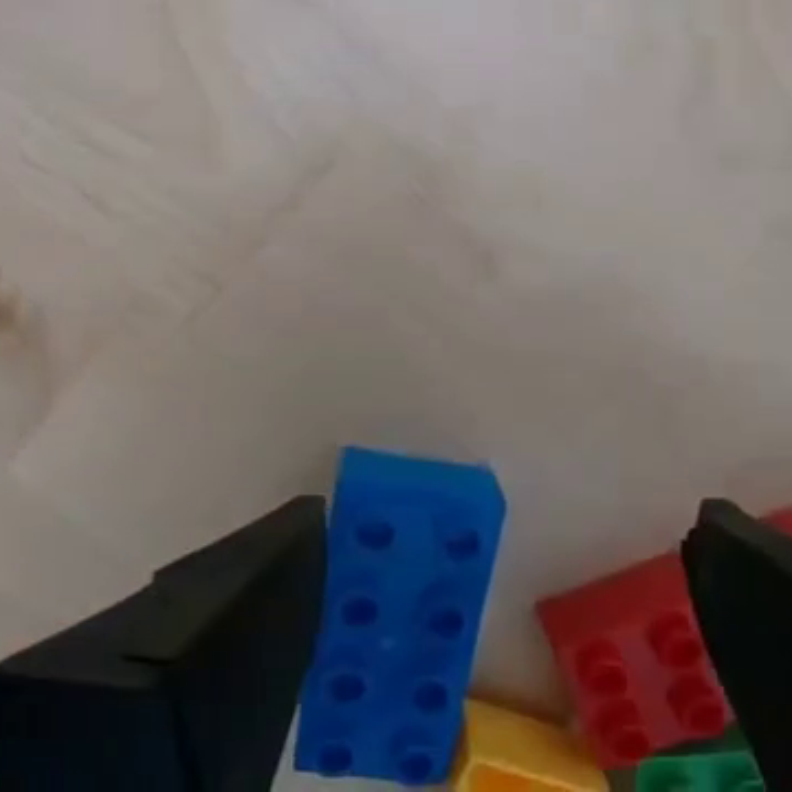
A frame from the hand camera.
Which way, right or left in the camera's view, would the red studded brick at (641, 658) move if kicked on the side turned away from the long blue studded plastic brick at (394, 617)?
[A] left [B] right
[A] left
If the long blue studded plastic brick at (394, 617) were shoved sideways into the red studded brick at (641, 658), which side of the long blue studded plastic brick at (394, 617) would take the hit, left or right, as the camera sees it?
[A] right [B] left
[A] right
